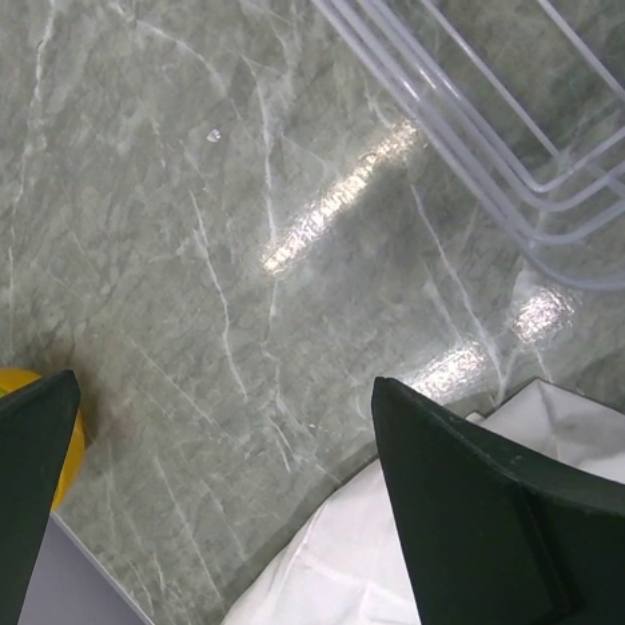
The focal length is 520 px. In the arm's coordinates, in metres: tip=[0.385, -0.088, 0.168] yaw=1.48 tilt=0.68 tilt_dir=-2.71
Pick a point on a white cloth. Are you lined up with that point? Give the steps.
White cloth: at (335, 586)
Going straight down, the gripper lands at: (342, 278)
Offset right in the image ≈ 0.014 m
Offset up in the image ≈ -0.178 m
Image right, in the arm's axes = (cos(yaw), sin(yaw)) = (cos(1.48), sin(1.48)) = (0.091, 0.996)
Image up, in the arm's axes = (-sin(yaw), cos(yaw)) = (-0.996, 0.091)
Move = offset right × image right + offset up × image up = 0.014 × (0.091, 0.996) + (-0.178) × (-0.996, 0.091) = (0.179, -0.002) m
New position = tip + move = (0.385, -0.088) + (0.179, -0.002) = (0.564, -0.090) m
Length of the move = √(0.179² + (-0.002)²) = 0.179 m
Lined up (within 0.02 m)? 0.179 ≥ 0.02, so no
